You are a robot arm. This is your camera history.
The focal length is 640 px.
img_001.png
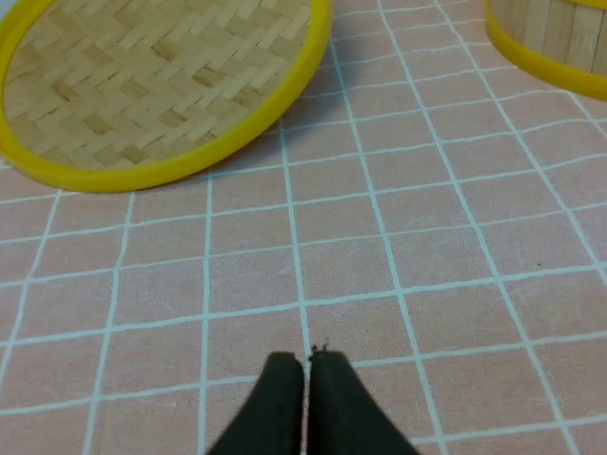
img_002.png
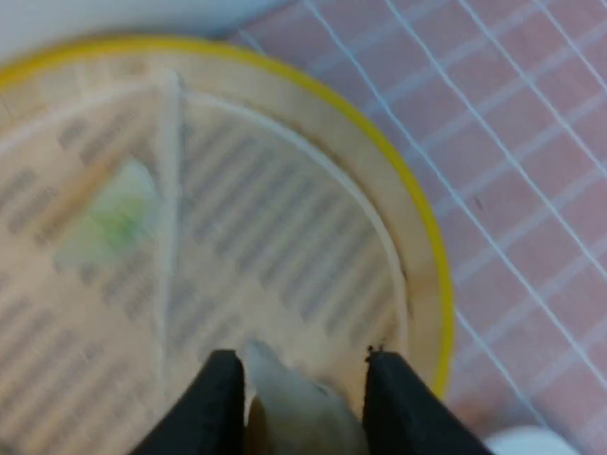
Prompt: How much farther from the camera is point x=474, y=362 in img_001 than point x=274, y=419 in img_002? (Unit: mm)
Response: 147 millimeters

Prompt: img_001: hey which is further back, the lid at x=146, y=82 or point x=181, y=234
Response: the lid at x=146, y=82

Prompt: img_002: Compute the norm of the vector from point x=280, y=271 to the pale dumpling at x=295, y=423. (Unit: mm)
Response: 204 millimeters

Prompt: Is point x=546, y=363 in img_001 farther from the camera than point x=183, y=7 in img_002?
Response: no

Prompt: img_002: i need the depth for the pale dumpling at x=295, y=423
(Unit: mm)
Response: 118 millimeters

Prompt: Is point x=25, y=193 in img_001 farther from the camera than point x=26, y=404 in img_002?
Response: yes

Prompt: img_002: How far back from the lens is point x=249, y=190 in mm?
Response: 330 millimeters

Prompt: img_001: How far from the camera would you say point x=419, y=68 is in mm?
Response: 442 millimeters

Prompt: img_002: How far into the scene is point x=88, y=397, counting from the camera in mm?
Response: 285 millimeters

